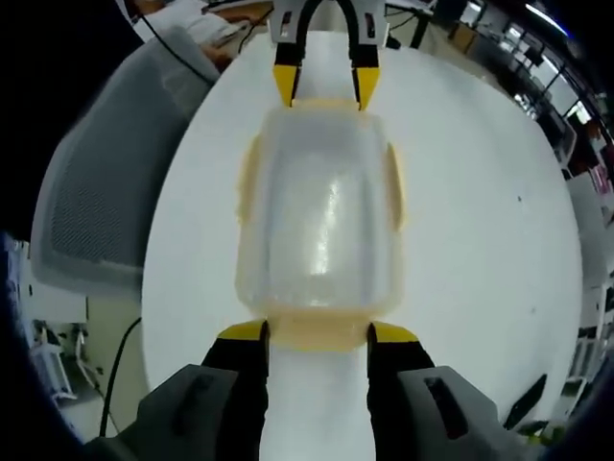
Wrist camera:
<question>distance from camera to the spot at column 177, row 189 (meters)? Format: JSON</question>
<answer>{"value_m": 0.21}</answer>
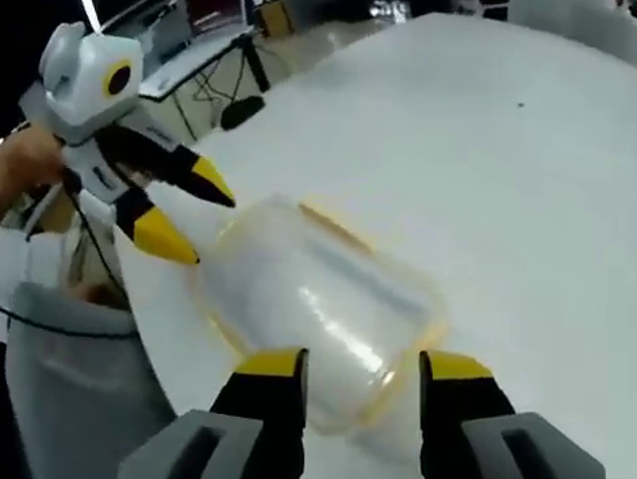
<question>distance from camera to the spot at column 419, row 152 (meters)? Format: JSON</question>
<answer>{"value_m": 0.31}</answer>
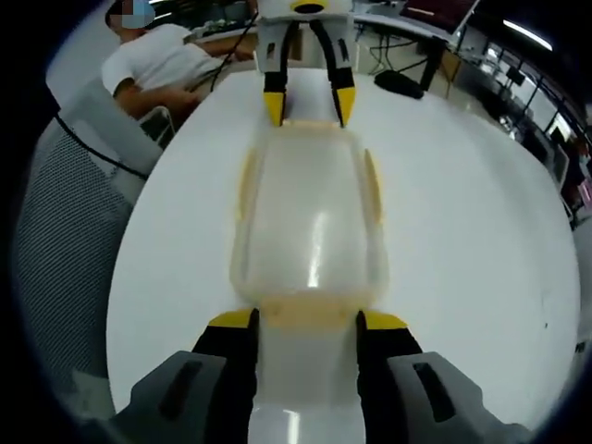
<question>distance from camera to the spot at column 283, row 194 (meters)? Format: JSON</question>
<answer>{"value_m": 0.16}</answer>
